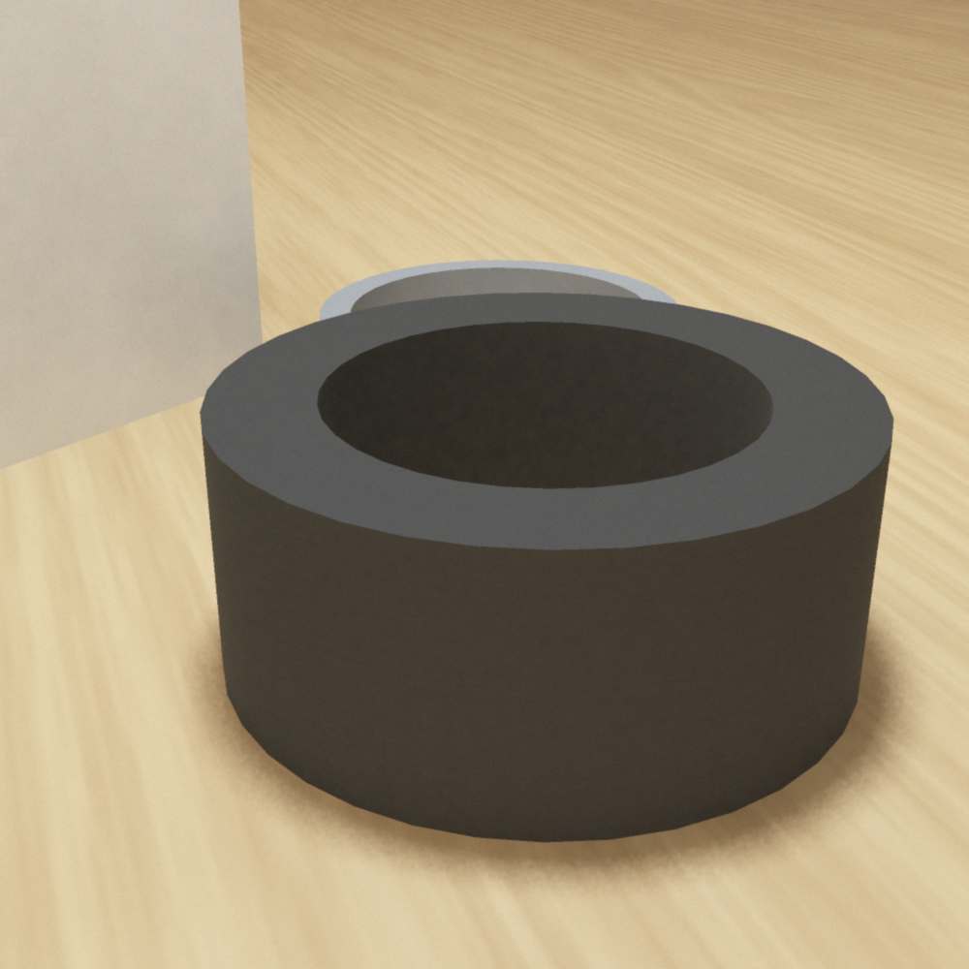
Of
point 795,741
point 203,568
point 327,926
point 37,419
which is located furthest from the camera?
point 37,419

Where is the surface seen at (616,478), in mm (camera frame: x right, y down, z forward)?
(26, -1, 280)

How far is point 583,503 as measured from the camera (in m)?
0.197

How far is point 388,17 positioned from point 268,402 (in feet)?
3.141

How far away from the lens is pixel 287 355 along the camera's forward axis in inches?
9.94

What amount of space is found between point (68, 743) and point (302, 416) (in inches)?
2.56

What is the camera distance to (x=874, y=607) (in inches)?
10.49

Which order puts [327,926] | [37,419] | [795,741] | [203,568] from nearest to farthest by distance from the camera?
1. [327,926]
2. [795,741]
3. [203,568]
4. [37,419]

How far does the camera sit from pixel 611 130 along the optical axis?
0.695m

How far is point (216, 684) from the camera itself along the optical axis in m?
0.242

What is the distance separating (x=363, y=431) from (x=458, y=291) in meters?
0.138

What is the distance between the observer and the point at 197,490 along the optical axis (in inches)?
12.34

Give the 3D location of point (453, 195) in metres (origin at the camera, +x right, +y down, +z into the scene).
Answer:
(-0.013, -0.118, 0.570)

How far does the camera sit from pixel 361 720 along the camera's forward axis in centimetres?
20.4

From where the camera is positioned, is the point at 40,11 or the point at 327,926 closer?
the point at 327,926

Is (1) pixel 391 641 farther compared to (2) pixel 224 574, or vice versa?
(2) pixel 224 574

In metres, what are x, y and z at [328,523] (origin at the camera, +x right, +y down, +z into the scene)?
(-0.022, 0.005, 0.193)

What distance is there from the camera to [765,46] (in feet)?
3.172

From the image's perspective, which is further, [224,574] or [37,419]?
[37,419]

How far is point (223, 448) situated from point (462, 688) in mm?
54

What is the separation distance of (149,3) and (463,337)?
0.121 m

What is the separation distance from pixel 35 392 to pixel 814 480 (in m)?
0.196

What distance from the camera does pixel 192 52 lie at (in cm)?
33.4
